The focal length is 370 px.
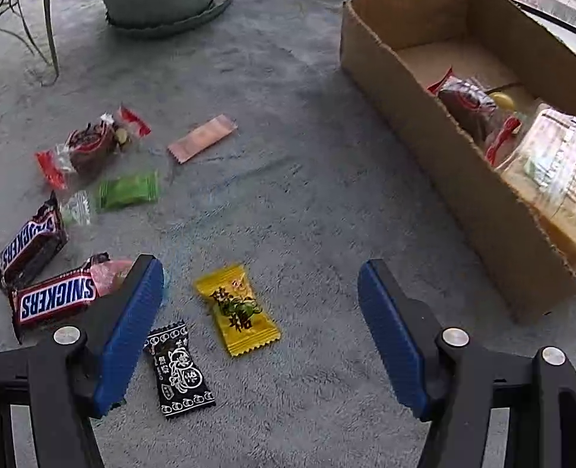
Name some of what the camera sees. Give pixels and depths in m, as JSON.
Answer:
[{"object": "pink wrapper", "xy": [113, 273], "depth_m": 0.199}]

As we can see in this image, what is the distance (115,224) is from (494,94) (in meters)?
0.30

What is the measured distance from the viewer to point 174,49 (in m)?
0.30

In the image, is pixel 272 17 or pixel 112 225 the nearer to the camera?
pixel 112 225

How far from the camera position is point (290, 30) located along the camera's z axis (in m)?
0.31

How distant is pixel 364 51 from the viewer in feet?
0.75

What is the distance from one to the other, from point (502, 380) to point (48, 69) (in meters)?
0.44

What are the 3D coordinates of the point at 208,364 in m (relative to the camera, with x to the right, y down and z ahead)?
(-0.040, 0.071, 0.184)

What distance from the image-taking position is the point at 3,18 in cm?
38.9

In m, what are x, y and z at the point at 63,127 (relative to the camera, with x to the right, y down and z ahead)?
(-0.193, -0.085, 0.263)

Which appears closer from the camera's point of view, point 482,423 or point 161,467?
point 482,423

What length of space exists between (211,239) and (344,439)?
0.453 feet

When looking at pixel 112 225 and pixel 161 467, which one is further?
pixel 112 225

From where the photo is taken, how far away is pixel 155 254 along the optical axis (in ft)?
0.70

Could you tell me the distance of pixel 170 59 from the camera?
0.977 ft

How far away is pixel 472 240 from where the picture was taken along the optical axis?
20.7 centimetres

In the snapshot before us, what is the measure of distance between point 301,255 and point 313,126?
0.10 meters

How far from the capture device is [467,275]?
0.662 ft
